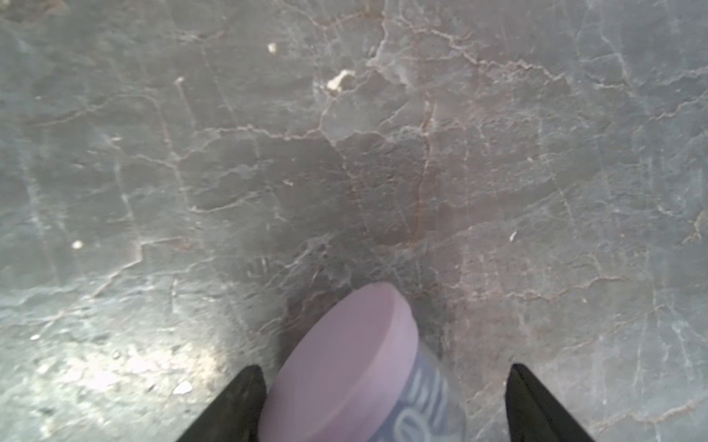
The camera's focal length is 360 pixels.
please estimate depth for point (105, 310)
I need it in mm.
105 mm
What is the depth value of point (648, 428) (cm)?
12.9 cm
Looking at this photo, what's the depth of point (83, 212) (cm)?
10.1 cm
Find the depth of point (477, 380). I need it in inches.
4.7 in
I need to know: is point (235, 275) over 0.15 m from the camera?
no
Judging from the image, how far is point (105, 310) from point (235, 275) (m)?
0.034 m
